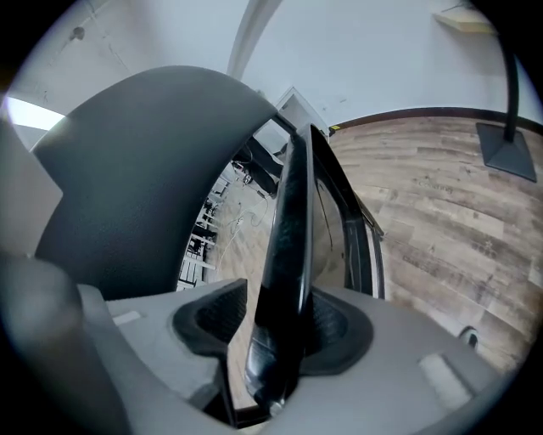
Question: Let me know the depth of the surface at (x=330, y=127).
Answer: 1.39 meters.

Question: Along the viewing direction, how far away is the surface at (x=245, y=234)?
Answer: 2.12 meters.

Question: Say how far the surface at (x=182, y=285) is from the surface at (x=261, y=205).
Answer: 2.30 meters.

